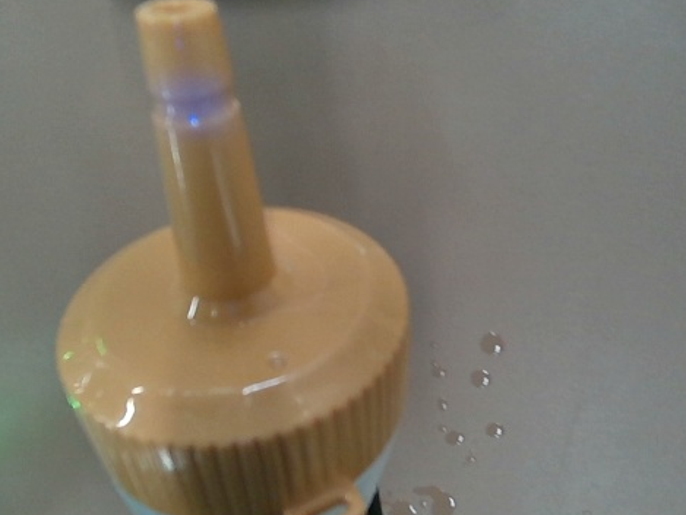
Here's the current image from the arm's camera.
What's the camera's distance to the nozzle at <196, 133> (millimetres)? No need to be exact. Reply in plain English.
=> Looking through the camera, the nozzle at <196, 133> is about 251 millimeters away.
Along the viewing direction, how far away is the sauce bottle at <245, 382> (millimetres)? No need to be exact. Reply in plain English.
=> The sauce bottle at <245, 382> is at a depth of 65 millimeters.
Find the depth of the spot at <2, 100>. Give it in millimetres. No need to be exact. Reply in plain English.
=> The distance between the lens and the spot at <2, 100> is 336 millimeters.
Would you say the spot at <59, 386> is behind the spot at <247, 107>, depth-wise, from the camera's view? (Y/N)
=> Y.
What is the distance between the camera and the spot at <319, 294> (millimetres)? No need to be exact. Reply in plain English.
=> In this image, the depth of the spot at <319, 294> is roughly 80 millimeters.
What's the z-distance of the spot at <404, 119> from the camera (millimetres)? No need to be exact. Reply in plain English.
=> The spot at <404, 119> lies at roughly 288 millimeters from the camera.
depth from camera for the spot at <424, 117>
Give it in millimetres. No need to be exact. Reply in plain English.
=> The distance between the lens and the spot at <424, 117> is 285 millimeters.
